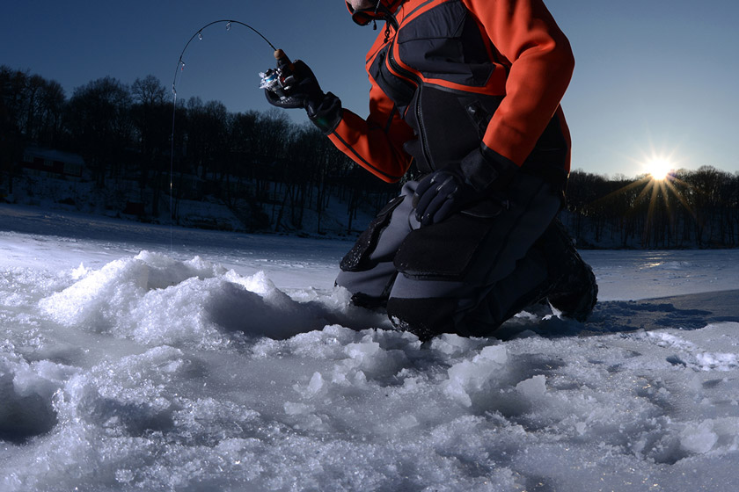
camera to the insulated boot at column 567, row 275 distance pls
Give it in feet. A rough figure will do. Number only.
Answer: 5
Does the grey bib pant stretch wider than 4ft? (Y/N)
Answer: N
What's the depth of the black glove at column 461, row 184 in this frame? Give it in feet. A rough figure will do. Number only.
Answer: 5
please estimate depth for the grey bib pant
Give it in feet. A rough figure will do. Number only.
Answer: 5
